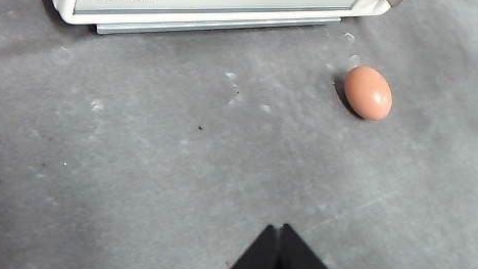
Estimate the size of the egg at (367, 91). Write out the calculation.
True size ≈ 6.0 cm
Edge pixels: (355, 67), (381, 118)
Size in the image = √((381 − 355)² + (118 − 67)²) = 57 px
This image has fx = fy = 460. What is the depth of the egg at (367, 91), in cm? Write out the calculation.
Depth = focal length × true size ÷ size in the image = 460 × 6.0 ÷ 57 = 48.4 cm
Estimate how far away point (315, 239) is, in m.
0.379
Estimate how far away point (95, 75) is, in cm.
35.8
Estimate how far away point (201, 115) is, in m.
0.387
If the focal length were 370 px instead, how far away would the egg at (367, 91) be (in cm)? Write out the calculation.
Depth = focal length × true size ÷ size in the image = 370 × 6.0 ÷ 57 = 38.9 cm
